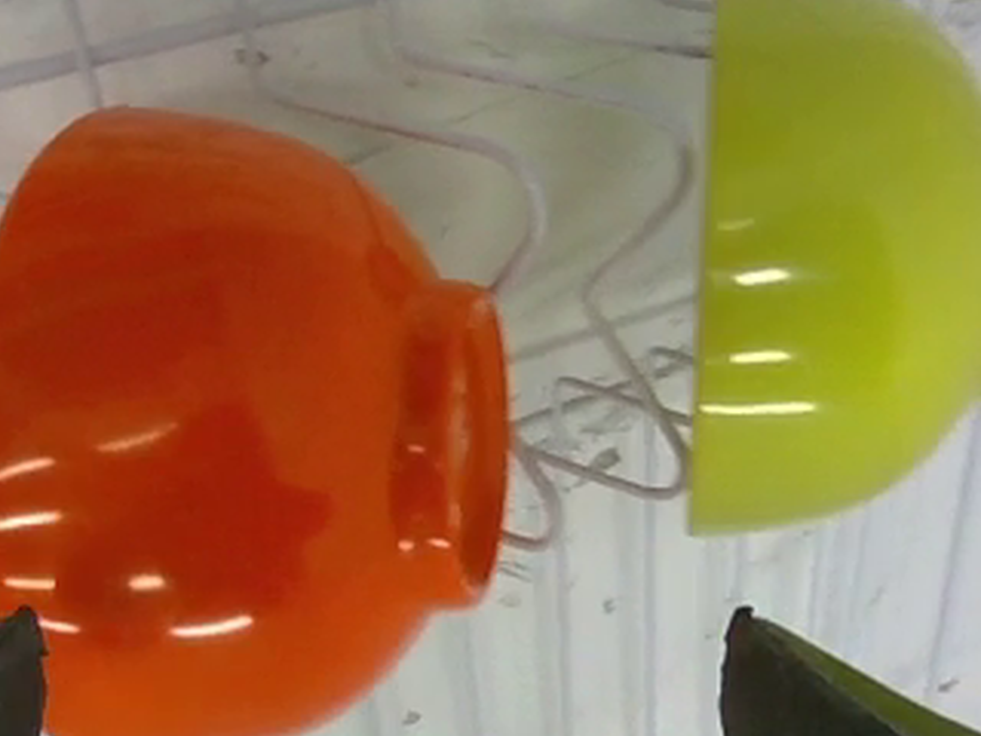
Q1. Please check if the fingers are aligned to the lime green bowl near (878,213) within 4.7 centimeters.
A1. nope

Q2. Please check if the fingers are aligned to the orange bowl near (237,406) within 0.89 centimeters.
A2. nope

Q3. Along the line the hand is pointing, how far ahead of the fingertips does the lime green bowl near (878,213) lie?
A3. Approximately 3.2 inches.

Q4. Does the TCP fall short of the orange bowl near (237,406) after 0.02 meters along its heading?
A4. yep

